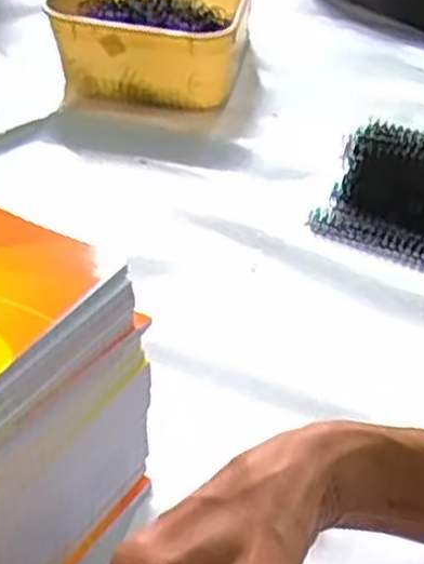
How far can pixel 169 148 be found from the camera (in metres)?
0.706

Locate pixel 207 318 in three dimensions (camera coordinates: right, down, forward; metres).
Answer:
(-0.002, 0.024, 0.543)

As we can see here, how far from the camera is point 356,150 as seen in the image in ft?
2.105

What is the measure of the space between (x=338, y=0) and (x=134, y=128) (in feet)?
1.156

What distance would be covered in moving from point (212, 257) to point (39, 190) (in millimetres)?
146

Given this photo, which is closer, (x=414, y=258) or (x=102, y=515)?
(x=102, y=515)

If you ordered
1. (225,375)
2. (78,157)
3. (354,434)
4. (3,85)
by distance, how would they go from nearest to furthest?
(354,434) → (225,375) → (78,157) → (3,85)

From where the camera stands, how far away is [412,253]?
594 mm

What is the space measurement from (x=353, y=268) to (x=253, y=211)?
93mm

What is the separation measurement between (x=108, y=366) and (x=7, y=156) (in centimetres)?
36.7

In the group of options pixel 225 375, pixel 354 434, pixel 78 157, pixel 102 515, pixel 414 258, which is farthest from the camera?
pixel 78 157

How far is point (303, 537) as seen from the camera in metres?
0.289

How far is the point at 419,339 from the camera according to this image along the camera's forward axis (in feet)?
1.716

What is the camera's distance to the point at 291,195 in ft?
2.143

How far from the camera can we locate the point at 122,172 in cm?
68.8

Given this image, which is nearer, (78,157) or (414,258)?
(414,258)

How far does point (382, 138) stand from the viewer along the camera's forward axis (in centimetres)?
63.8

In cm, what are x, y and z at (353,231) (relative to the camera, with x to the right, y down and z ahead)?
(10.4, -3.6, 61.5)

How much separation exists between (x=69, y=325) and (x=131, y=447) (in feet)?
0.344

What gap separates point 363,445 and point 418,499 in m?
0.036

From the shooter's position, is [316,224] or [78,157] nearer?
[316,224]

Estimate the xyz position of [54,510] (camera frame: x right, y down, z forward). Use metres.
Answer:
(-0.068, 0.099, 0.363)

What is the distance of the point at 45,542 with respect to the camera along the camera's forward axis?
0.364m
